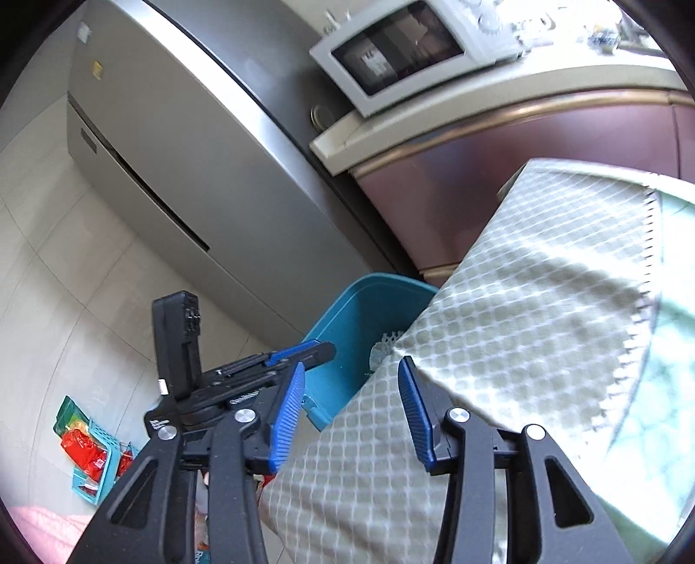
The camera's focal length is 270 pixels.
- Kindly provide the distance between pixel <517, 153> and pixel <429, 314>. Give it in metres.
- About 0.375 metres, straight-line.
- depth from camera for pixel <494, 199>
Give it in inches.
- Estimated at 17.2 inches.
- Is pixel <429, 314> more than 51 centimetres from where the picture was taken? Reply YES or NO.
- NO
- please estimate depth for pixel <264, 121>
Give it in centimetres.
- Close to 41.6 centimetres.
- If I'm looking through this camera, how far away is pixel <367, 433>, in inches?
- 6.8 inches from the camera.
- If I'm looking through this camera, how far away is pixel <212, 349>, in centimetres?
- Its depth is about 109.9 centimetres.
